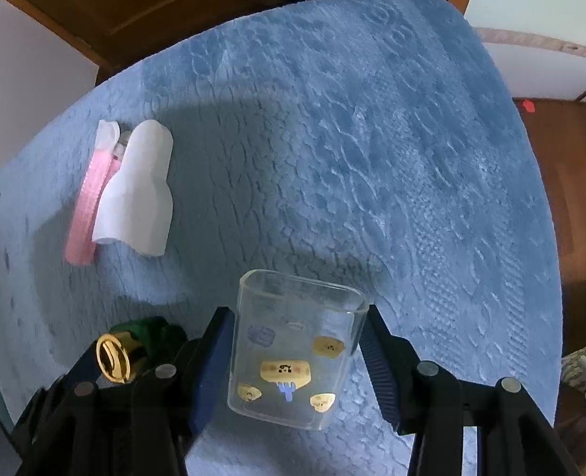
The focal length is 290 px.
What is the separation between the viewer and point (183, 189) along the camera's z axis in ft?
0.54

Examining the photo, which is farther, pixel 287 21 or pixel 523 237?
pixel 287 21

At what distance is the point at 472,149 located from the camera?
0.13 meters

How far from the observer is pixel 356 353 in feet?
0.46

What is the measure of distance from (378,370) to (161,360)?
11.6 centimetres

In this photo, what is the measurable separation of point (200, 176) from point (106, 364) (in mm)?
121

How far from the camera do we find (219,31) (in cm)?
17.0

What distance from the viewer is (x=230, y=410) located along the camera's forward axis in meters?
0.15

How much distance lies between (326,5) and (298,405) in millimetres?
238

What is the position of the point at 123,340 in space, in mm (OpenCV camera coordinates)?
(-90, 54, 131)

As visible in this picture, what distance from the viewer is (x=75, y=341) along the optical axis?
180 millimetres

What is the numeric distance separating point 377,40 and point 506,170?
0.11 metres

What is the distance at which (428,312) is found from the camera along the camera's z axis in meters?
0.13

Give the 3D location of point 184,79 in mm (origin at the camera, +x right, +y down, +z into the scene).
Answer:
(-76, -110, 172)

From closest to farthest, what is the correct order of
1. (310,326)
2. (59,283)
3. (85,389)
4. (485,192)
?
(85,389) < (310,326) < (485,192) < (59,283)

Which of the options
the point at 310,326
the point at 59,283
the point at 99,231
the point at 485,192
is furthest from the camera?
the point at 59,283

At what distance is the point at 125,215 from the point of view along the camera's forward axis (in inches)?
6.01

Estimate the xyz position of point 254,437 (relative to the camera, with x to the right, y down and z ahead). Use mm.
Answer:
(-24, 120, 147)

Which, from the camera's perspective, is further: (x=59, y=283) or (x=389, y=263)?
(x=59, y=283)

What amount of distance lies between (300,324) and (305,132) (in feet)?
0.33

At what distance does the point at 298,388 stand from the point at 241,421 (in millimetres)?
69

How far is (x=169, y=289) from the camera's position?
16.3 cm

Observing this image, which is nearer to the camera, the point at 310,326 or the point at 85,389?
the point at 85,389
